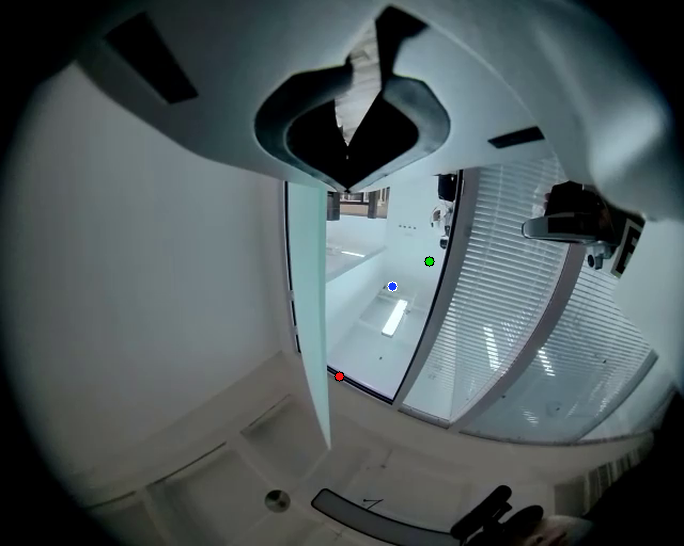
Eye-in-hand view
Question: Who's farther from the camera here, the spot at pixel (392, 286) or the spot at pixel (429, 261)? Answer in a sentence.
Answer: Of the spot at pixel (392, 286) and the spot at pixel (429, 261), the more distant from the viewpoint is the spot at pixel (392, 286).

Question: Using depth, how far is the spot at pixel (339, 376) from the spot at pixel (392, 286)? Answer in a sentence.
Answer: A string stretched from the spot at pixel (339, 376) to the spot at pixel (392, 286) would measure 3.46 metres.

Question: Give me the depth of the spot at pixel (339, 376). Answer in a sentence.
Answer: The scene depth at the spot at pixel (339, 376) is 1.12 metres.

